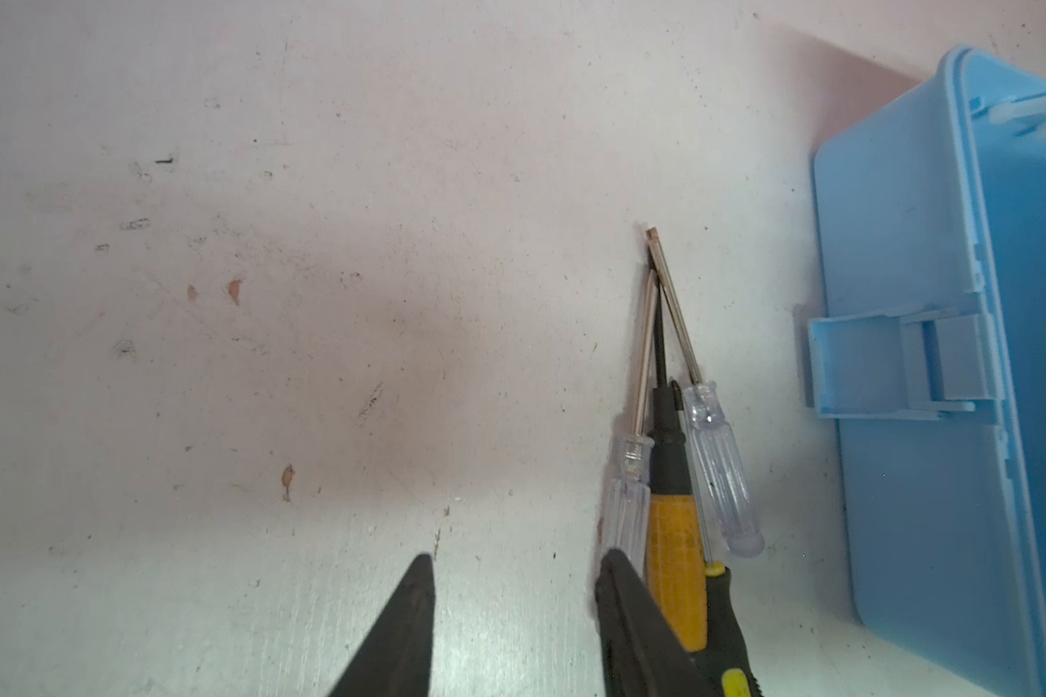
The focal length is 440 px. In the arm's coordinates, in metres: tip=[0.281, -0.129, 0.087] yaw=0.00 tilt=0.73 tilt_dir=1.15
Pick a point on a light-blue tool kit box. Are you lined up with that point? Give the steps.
Light-blue tool kit box: pixel (980, 337)
Spot straight below the gripper: (438, 514)
Error right in the picture ≈ 0.199 m
Error up in the picture ≈ 0.061 m
Picture right, in the arm's axes = (cos(yaw), sin(yaw)) = (cos(0.00), sin(0.00)) = (1.000, 0.000)
Picture up, in the arm's axes = (-sin(yaw), cos(yaw)) = (0.000, 1.000)
Move = error right × picture right + error up × picture up = 0.199 × (1.000, 0.000) + 0.061 × (0.000, 1.000) = (0.199, 0.061) m
Target = tip + move = (0.281, -0.129) + (0.199, 0.061) = (0.480, -0.068) m
Length of the move = √(0.199² + 0.061²) = 0.208 m
Lined up (within 0.02 m)? 0.208 ≥ 0.02, so no
